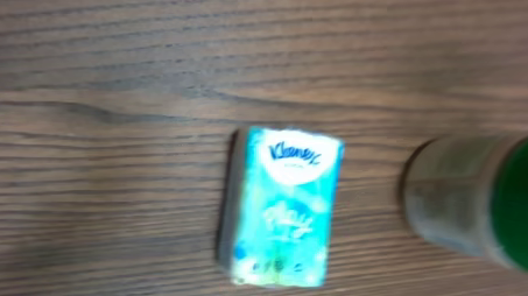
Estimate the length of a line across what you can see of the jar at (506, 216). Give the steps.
Physical size ≈ 6.1 cm
Edge pixels: (506, 135), (506, 266)
Apparent size = 266 − 135 = 131 px
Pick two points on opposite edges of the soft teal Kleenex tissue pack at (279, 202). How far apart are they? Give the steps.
Physical size ≈ 7.3 cm
Edge pixels: (268, 286), (290, 129)
Apparent size = √((290 − 268)² + (286 − 129)²) = 159 px
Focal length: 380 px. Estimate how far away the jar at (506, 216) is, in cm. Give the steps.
Distance = focal length × physical size ÷ apparent size = 380 × 6.1 ÷ 131 = 17.7 cm
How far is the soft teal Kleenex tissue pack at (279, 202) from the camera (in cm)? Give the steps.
Distance = focal length × physical size ÷ apparent size = 380 × 7.3 ÷ 159 = 17.4 cm
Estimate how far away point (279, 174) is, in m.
0.167
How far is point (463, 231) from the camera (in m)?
0.187
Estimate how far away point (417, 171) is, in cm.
21.7
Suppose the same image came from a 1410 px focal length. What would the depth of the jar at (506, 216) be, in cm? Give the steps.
Distance = focal length × physical size ÷ apparent size = 1410 × 6.1 ÷ 131 = 65.7 cm
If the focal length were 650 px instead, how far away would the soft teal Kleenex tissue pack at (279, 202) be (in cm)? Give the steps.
Distance = focal length × physical size ÷ apparent size = 650 × 7.3 ÷ 159 = 29.8 cm
